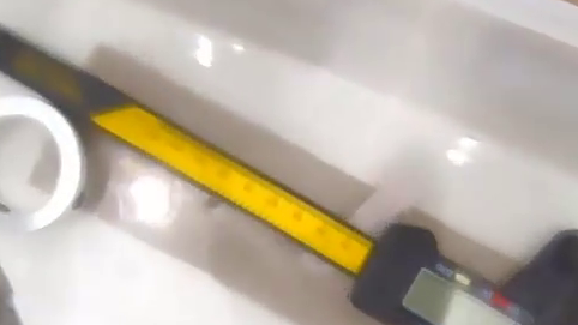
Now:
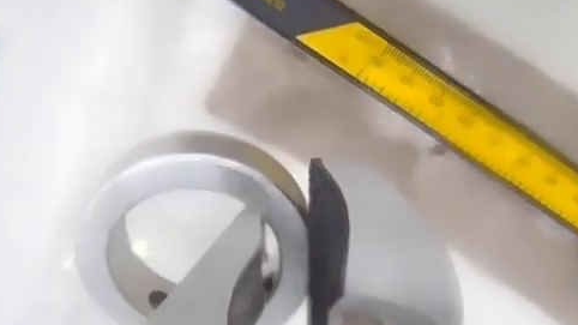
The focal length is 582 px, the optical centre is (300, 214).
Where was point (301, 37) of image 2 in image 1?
[93, 119]
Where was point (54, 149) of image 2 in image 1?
out of view
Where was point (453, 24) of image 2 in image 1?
[212, 108]
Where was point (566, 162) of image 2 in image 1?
[308, 202]
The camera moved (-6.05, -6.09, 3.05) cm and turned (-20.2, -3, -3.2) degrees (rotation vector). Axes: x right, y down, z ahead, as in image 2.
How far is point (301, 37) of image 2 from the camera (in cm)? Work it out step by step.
Same point in image 1: (93, 119)
Lens distortion: small
With the camera's turn undone = (93, 119) rotated by (20.2, 3, 3.2) degrees = (114, -123)
Parallax in x = 114 − 301 = -187 px
Pixels from centre = 114 − 300 = -186 px
Depth = (focal length × move right − pixels from centre × move ahead) / parallax = (582 × (-6.05) − (-186) × 3.05) / (-187) = (-3521.1 − (-567.3)) / (-187) = -2953.8 / (-187) = 15.8 cm
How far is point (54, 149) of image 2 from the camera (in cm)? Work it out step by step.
Same point in image 1: out of view, so can't triangulate
Depth by eye ≈ 18.6 cm
